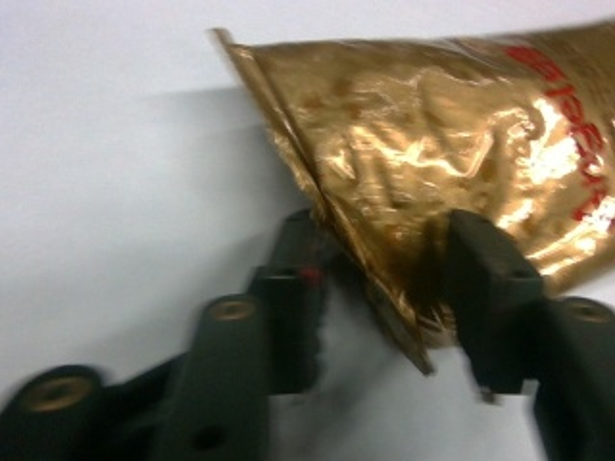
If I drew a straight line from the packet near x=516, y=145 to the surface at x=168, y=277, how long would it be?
Somewhere around 8.8 centimeters.
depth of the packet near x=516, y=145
It's 9.0 centimeters away.
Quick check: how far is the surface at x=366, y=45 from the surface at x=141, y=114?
Roughly 7.0 centimeters.
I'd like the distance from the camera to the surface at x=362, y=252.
I'd say 8.3 centimeters.
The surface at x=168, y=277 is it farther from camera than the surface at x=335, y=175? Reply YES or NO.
YES.
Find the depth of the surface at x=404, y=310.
It's 8.4 centimeters away.
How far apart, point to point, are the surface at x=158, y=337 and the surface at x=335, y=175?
It's about 5.5 centimeters.
